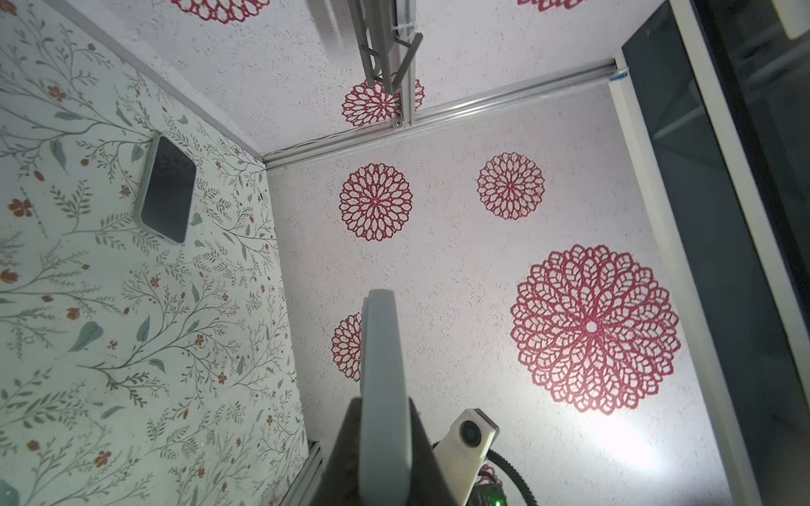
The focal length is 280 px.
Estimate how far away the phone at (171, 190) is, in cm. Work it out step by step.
True size ≈ 7.5 cm
Opposite edges: (141, 184), (192, 194)
Apparent size = √((192 − 141)² + (194 − 184)²) = 52 px
Depth = focal length × true size ÷ apparent size = 280 × 7.5 ÷ 52 = 40.4 cm
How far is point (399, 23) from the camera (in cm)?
46.0
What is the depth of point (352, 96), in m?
0.666
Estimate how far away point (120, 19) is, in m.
0.399
